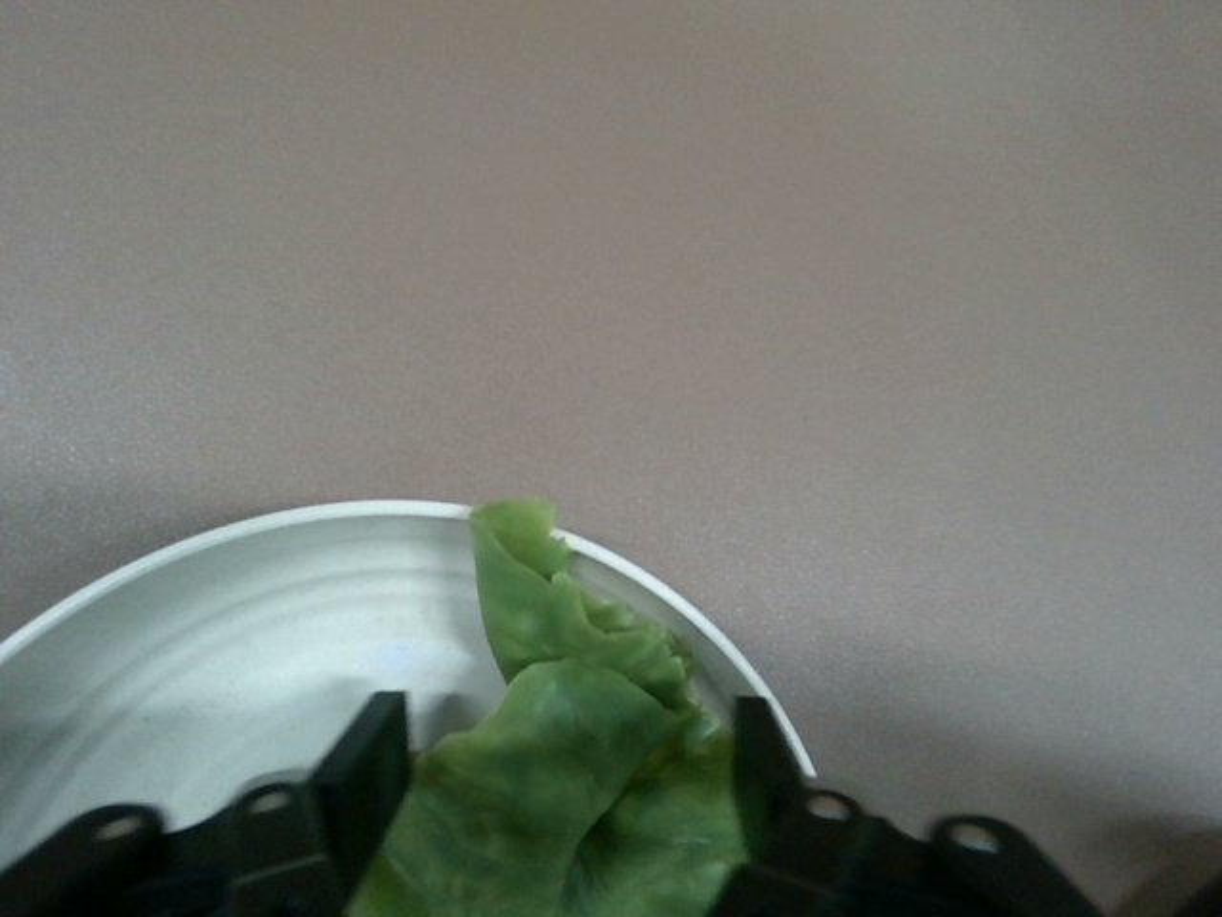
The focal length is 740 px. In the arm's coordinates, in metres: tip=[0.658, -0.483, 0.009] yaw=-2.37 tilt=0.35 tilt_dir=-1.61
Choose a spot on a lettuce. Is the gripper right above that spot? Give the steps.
Lettuce: pixel (575, 747)
Where the gripper would land: (570, 746)
Gap right in the picture ≈ -0.002 m
Gap up in the picture ≈ 0.004 m
Picture right, in the arm's axes = (cos(yaw), sin(yaw)) = (cos(-2.37), sin(-2.37)) = (-0.717, -0.697)
Picture up, in the arm's axes = (-sin(yaw), cos(yaw)) = (0.697, -0.717)
Move = gap right × picture right + gap up × picture up = -0.002 × (-0.717, -0.697) + 0.004 × (0.697, -0.717) = (0.004, -0.001) m
New position = tip + move = (0.658, -0.483) + (0.004, -0.001) = (0.662, -0.484) m
Length of the move = √(0.004² + (-0.001)²) = 0.004 m
Lined up (within 0.02 m)? 0.004 < 0.02, so yes
